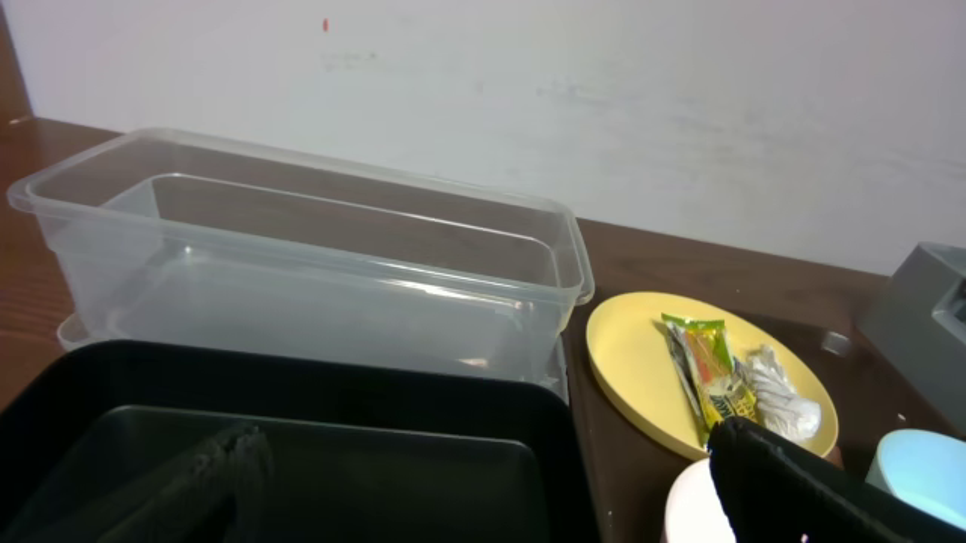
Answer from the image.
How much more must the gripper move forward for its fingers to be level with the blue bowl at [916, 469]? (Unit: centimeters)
15.0 centimeters
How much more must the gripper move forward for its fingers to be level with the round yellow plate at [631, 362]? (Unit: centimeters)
23.9 centimeters
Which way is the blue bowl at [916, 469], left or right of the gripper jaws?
right
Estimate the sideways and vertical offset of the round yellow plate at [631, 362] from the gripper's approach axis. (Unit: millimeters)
112 millimeters right, 157 millimeters down
